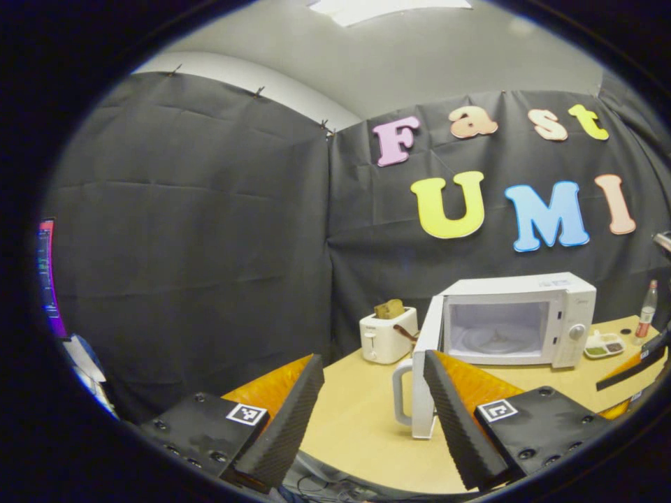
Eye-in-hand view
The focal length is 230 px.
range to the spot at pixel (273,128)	43.4 inches
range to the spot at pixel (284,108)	47.0 inches
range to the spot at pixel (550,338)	13.0 inches
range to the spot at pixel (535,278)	19.4 inches
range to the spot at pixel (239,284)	33.8 inches
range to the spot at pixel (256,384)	3.7 inches
